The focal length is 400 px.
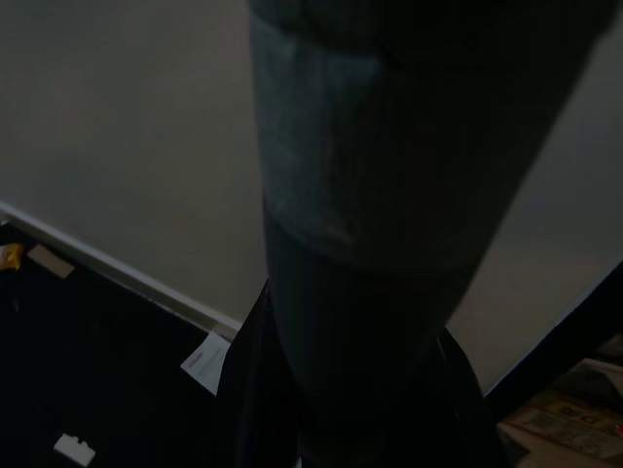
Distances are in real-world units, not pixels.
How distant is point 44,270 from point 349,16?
847 millimetres

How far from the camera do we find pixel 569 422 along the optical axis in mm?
462

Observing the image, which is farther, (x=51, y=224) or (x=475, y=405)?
(x=51, y=224)

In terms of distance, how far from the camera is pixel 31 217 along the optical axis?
2.384ft

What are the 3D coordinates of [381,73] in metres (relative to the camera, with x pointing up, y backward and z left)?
(0.041, -0.102, -0.017)

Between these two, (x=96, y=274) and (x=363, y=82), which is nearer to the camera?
(x=363, y=82)

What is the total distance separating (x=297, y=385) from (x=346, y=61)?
83mm

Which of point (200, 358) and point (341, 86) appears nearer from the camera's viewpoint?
point (341, 86)

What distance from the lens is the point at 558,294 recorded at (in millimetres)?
240

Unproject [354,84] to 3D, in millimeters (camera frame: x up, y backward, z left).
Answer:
(40, -107, -11)

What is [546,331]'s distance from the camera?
0.875ft

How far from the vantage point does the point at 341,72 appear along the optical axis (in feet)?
0.354

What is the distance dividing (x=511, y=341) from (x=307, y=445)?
0.269m

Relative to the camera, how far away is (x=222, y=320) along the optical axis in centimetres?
60.6

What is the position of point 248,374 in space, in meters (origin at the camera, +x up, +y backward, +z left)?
(-0.023, -0.064, 0.011)

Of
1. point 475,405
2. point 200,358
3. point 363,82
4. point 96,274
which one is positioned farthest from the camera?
point 96,274

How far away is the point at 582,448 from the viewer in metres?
0.489

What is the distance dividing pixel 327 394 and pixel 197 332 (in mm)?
636

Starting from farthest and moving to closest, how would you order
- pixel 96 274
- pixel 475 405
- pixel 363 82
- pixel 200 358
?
1. pixel 96 274
2. pixel 200 358
3. pixel 363 82
4. pixel 475 405

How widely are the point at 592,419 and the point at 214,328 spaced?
1.697 ft

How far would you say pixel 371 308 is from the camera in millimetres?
63

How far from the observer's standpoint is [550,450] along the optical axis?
50.3cm

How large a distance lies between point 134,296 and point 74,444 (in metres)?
0.238
